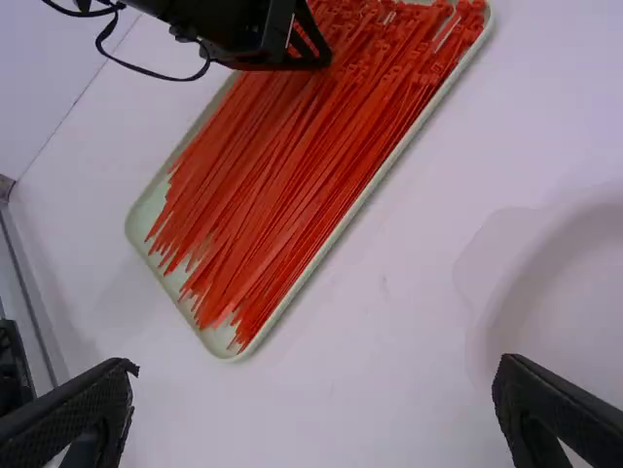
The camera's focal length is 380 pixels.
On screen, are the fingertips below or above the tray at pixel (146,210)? below
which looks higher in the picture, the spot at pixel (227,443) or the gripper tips the gripper tips
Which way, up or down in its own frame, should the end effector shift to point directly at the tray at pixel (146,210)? down
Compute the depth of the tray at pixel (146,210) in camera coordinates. 45.0 centimetres
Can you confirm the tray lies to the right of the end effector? no
